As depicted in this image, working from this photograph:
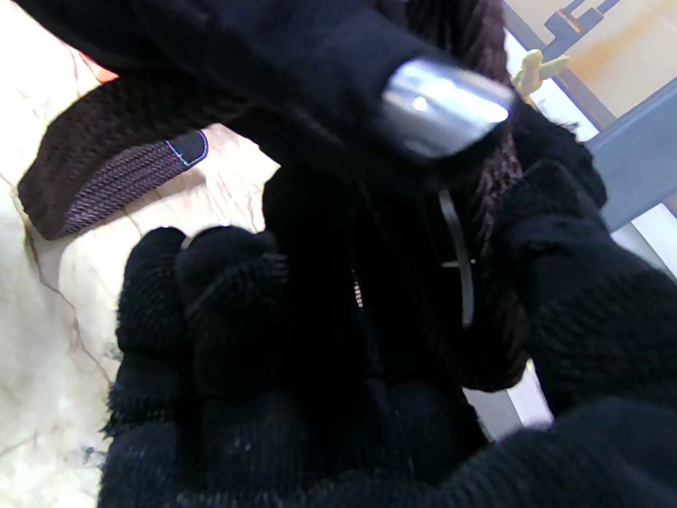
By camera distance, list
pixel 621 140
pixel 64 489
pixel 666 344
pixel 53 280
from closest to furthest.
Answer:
1. pixel 666 344
2. pixel 64 489
3. pixel 53 280
4. pixel 621 140

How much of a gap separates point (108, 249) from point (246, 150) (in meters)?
0.243

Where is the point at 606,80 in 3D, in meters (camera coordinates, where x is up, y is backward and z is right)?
(0.163, -0.383, 0.252)

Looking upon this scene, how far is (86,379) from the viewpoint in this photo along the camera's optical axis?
203mm

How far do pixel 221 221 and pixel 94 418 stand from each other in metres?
0.195

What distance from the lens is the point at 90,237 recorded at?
251mm

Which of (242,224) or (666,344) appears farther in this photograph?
(242,224)

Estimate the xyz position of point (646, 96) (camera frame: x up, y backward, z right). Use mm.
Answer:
(138, -357, 271)

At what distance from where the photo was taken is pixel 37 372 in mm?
189

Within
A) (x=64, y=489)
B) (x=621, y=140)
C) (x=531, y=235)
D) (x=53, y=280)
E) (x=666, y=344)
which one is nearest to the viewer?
(x=666, y=344)

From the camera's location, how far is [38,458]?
0.563ft

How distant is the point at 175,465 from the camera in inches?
3.23

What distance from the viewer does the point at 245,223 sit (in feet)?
1.275

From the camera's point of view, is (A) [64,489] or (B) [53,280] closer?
(A) [64,489]

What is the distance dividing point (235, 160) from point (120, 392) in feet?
1.209

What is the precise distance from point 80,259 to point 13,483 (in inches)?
4.65

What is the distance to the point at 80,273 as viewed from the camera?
0.764ft

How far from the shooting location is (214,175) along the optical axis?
1.277ft

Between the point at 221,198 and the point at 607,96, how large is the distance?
1.213 ft

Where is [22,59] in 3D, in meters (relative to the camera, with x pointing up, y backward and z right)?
(0.137, -0.290, -0.223)

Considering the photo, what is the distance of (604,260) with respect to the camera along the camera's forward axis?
0.065 m

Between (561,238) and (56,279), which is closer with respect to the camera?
(561,238)

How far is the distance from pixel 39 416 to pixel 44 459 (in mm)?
19
